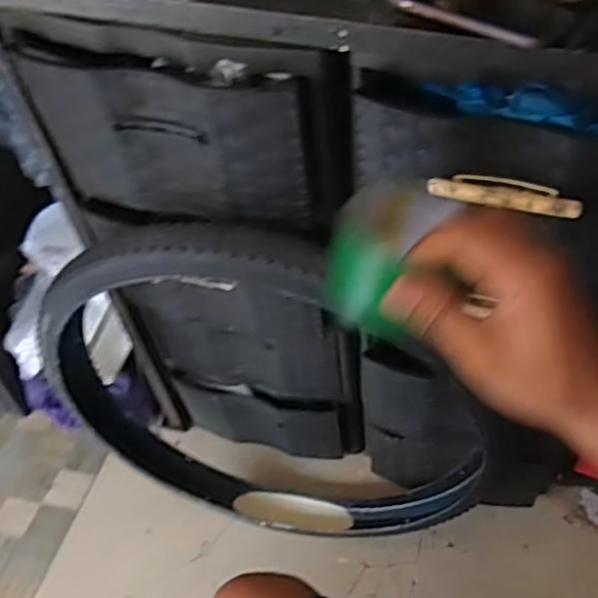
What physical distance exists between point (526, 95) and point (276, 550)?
0.878 metres

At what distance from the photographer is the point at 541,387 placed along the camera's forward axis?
330 mm

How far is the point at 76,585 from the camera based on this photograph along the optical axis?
1.174 metres

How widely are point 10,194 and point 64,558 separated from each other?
62.8cm

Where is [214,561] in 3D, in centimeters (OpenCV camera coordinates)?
(-13.3, 44.0, 116.0)

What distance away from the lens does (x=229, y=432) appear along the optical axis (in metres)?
1.263

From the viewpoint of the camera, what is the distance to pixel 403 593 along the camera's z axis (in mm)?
1092

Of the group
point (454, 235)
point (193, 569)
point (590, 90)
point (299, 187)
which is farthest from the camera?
point (193, 569)

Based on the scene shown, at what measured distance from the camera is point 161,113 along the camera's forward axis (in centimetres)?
70.0

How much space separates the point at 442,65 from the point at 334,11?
0.357ft

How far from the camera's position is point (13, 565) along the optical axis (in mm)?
1220

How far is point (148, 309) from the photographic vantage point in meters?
1.044

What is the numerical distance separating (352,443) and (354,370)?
21.8cm

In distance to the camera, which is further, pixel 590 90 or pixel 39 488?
pixel 39 488

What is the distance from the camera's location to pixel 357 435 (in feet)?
3.925

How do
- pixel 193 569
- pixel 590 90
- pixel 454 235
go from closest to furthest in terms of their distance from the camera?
pixel 454 235 < pixel 590 90 < pixel 193 569

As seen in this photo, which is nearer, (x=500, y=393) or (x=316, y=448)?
(x=500, y=393)

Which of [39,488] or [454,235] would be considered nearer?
[454,235]

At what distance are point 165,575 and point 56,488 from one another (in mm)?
282

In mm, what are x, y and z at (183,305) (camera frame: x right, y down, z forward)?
(-150, 10, 956)

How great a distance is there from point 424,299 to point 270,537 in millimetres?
919

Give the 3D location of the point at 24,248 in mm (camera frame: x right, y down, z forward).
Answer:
(-436, -83, 1191)

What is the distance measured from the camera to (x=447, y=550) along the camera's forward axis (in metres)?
1.120
